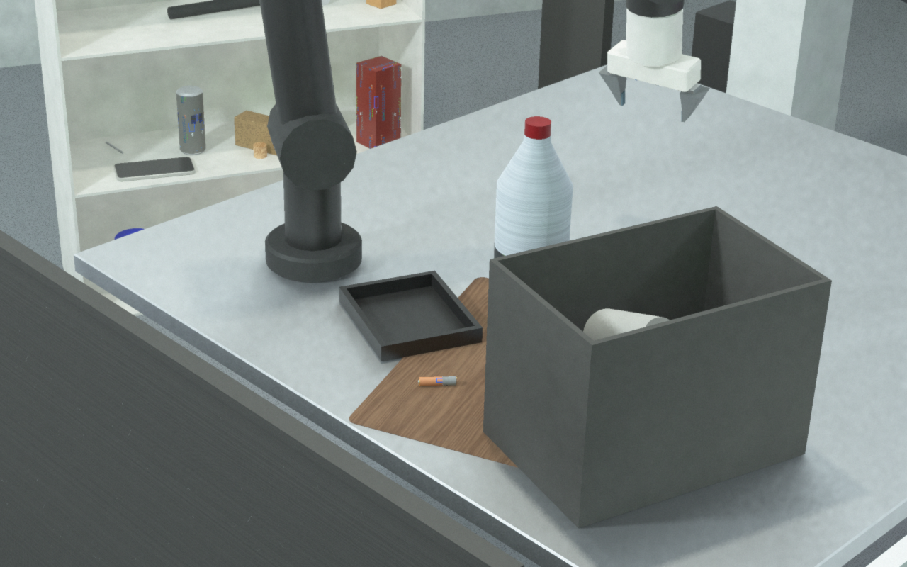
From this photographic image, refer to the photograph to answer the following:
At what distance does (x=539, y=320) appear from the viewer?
162.7 centimetres

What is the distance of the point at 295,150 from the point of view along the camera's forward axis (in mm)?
2017

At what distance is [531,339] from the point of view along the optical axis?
5.421 feet

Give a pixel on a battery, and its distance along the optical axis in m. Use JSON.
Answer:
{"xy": [437, 380], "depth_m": 1.879}

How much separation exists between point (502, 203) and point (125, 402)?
20.23 inches

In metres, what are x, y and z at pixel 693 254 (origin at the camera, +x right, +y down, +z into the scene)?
(0.276, -0.034, 1.832)

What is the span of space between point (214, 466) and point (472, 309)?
662mm

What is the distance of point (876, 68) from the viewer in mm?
4601

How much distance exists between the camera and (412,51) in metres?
3.260

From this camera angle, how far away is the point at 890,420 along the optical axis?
6.047ft

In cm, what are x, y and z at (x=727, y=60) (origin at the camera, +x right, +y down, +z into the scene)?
(57.3, -46.6, 333.4)

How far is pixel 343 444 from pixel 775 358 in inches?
51.31

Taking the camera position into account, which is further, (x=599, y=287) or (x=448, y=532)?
(x=599, y=287)

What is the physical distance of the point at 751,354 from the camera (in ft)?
5.451

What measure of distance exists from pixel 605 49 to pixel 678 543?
213.0cm

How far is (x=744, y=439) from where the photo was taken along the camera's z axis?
67.56 inches

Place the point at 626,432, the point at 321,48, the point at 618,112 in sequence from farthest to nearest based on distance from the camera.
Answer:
1. the point at 618,112
2. the point at 321,48
3. the point at 626,432

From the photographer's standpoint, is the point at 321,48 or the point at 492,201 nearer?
the point at 321,48
